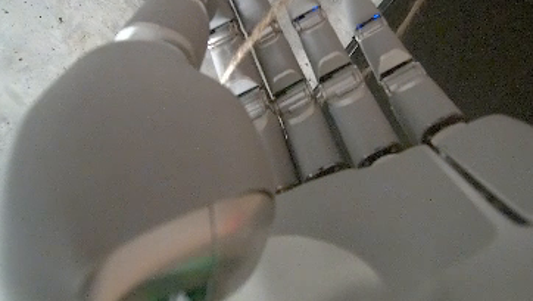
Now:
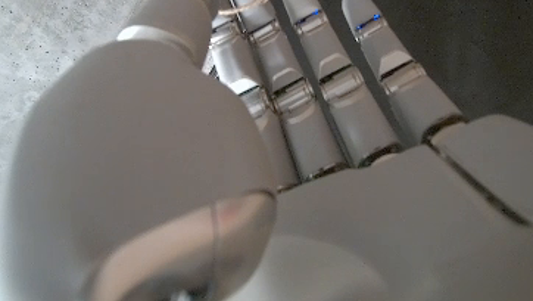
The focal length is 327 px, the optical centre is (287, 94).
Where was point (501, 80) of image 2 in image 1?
out of view
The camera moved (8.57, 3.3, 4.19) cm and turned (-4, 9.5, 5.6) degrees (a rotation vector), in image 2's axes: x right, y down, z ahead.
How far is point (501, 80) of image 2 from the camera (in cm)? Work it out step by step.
In image 1: out of view, so can't triangulate
Depth ≈ 38.0 cm
